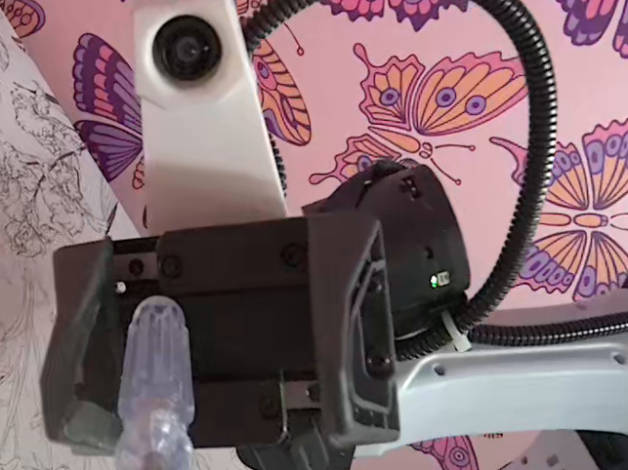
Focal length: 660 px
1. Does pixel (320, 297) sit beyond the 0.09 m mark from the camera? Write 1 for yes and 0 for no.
1
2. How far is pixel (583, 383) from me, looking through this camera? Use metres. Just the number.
0.384
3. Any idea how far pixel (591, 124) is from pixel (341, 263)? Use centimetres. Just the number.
68.5
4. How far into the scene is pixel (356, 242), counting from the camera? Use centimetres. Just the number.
19.5
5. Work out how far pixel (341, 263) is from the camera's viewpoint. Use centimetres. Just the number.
18.4
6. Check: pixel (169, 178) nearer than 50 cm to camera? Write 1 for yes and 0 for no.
1
